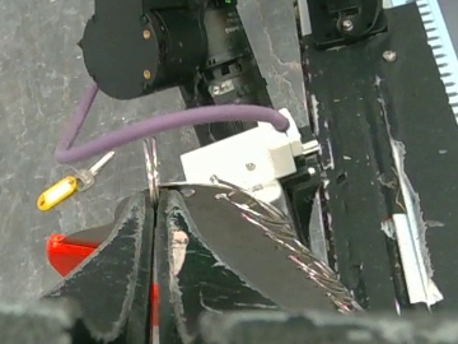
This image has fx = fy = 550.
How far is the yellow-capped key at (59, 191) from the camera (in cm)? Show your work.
True size ≈ 5.0 cm
Endpoints: (39, 206), (78, 178)
Apparent size = √((78 - 39)² + (206 - 178)²) = 48 px
Distance = focal length · true size / apparent size = 550 · 5.0 / 48 = 57.3 cm
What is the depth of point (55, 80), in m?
0.677
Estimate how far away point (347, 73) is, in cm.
51.3
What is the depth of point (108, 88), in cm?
32.1
